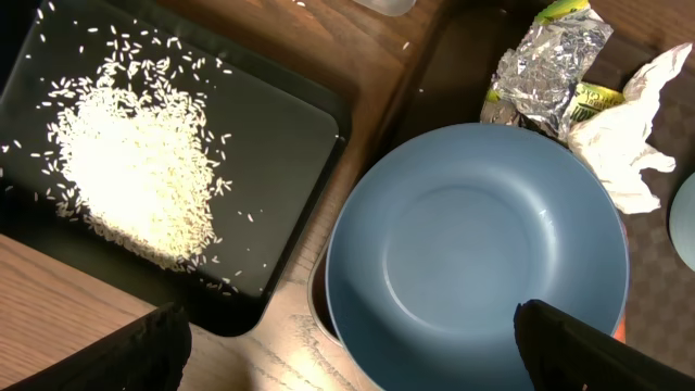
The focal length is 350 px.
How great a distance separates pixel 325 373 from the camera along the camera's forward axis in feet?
0.951

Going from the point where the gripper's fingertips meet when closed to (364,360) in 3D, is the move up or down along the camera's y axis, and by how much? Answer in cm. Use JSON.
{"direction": "down", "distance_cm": 7.8}

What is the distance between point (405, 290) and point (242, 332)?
126 mm

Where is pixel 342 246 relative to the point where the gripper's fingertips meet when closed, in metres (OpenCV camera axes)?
(-0.004, 0.000, 0.148)

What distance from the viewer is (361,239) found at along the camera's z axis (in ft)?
0.852

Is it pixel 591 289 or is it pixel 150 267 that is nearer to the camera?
pixel 591 289

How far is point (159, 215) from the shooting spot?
0.276m

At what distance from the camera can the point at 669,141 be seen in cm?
27.5

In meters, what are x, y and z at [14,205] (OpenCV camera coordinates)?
(-0.263, 0.007, 0.274)

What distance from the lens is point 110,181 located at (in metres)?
0.274

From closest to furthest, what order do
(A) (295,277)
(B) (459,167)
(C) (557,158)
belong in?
(C) (557,158) < (B) (459,167) < (A) (295,277)

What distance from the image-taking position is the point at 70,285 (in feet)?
0.931

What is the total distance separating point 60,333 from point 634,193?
44.9 centimetres

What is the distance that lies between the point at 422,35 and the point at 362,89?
0.204 ft

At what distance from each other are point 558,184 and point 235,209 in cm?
23.9

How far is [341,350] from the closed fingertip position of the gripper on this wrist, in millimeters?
214

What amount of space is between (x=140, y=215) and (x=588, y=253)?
1.106 ft

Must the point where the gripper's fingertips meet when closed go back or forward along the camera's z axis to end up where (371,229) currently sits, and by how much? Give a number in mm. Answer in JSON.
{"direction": "forward", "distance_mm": 169}

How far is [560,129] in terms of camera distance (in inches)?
9.81

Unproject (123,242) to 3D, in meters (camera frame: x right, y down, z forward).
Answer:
(-0.180, 0.036, 0.277)

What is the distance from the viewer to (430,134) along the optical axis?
0.738ft

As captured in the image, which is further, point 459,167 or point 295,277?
point 295,277

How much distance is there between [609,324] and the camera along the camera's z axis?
23.5 cm

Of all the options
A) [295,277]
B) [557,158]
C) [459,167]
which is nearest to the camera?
[557,158]

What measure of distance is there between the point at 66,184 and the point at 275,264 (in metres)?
0.175

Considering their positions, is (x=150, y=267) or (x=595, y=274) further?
(x=150, y=267)

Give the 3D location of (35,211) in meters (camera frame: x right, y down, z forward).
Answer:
(-0.249, 0.011, 0.275)
